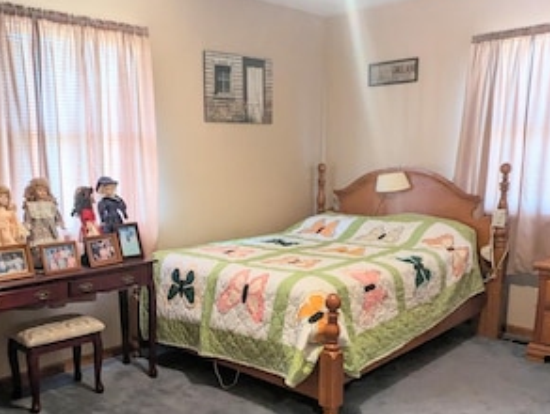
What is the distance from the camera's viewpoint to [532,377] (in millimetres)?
3486

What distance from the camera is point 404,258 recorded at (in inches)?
140

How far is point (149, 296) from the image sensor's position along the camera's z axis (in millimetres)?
3377

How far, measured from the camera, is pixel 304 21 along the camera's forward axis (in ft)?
16.8

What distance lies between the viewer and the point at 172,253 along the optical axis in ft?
11.9

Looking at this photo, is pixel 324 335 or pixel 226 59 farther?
pixel 226 59

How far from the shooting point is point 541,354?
12.2ft

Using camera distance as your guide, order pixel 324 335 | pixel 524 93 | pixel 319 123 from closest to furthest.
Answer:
pixel 324 335, pixel 524 93, pixel 319 123

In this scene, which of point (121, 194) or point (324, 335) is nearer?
point (324, 335)

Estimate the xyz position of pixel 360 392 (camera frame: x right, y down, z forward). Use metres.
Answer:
(0.48, 1.05, 3.19)

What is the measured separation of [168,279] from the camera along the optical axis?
345cm

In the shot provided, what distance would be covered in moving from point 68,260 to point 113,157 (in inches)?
32.9

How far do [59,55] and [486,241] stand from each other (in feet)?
10.1

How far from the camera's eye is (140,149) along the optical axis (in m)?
3.74

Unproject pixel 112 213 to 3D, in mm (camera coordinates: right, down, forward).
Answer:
(-986, 48, 3434)

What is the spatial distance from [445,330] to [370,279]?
108 centimetres

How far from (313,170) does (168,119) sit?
1.67m

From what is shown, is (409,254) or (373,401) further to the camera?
(409,254)

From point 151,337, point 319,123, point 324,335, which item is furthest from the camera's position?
point 319,123

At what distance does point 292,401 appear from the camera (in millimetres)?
3035

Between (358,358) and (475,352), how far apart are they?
56.2 inches

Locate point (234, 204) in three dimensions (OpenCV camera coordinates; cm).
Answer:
(-33, 0, 456)

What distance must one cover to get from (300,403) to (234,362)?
42 centimetres
